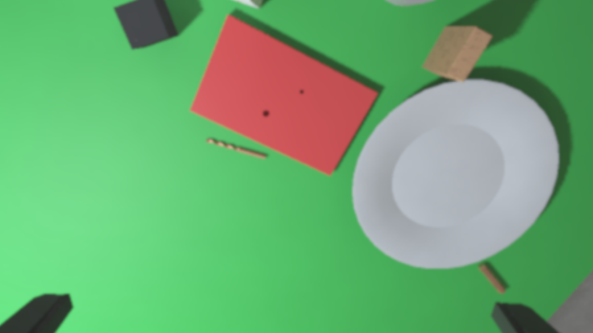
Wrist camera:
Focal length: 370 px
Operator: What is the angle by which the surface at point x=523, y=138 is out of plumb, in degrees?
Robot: 71
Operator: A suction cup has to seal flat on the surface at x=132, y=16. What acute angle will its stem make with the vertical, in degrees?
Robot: 0
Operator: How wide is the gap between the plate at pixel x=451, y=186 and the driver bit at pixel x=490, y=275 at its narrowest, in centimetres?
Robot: 2.3
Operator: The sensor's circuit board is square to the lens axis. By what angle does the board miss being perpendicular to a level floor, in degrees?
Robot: 70
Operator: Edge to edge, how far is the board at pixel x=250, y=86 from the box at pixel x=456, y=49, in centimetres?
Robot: 4.6
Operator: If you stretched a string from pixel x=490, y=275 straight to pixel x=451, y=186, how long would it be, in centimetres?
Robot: 12.6
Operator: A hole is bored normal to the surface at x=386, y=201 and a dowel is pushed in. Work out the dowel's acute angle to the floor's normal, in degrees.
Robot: 21
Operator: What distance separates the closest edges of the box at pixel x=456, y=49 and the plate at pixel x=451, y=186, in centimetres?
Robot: 0.6
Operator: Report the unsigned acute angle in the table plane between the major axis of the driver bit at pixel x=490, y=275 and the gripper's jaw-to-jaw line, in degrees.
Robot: 47
